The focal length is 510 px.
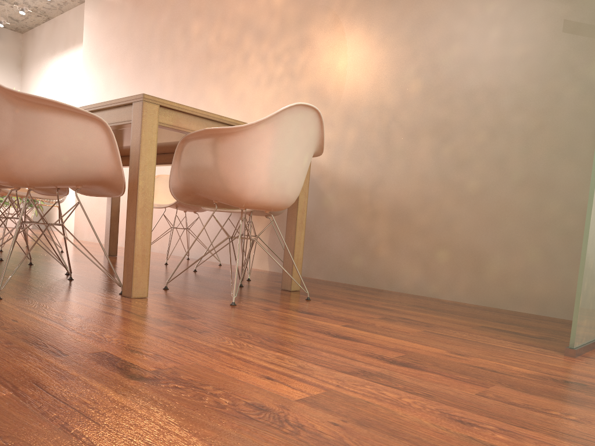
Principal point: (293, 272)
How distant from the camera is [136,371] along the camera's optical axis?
1100mm

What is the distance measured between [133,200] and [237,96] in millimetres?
2459

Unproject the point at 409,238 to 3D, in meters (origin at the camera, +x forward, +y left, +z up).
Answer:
(3.15, -0.71, 0.21)

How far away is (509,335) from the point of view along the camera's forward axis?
6.38ft

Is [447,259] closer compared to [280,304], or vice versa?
[280,304]

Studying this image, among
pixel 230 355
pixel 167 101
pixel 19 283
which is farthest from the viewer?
pixel 19 283

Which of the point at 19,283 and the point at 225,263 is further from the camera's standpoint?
the point at 225,263

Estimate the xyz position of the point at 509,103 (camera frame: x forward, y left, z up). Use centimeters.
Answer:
(275, -115, 91)

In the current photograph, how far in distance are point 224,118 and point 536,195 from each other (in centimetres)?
163

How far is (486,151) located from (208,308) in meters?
1.82

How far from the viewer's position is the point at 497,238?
110 inches

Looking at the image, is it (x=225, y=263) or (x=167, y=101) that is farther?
(x=225, y=263)

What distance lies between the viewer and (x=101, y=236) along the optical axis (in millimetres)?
5757

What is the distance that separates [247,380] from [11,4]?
9.04 metres

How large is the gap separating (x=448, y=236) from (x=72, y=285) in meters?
2.03

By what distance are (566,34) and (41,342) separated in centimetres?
273

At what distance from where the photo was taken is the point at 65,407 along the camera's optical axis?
0.86 metres

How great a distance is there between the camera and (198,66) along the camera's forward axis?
4.56 metres

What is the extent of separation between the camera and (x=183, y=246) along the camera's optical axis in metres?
4.36

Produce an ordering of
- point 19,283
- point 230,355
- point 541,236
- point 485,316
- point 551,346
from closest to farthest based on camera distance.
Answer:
point 230,355 → point 551,346 → point 19,283 → point 485,316 → point 541,236

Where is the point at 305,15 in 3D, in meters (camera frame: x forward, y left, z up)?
(3.71, -0.09, 1.86)

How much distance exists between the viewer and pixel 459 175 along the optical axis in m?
2.94

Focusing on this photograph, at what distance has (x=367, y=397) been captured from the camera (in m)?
1.05
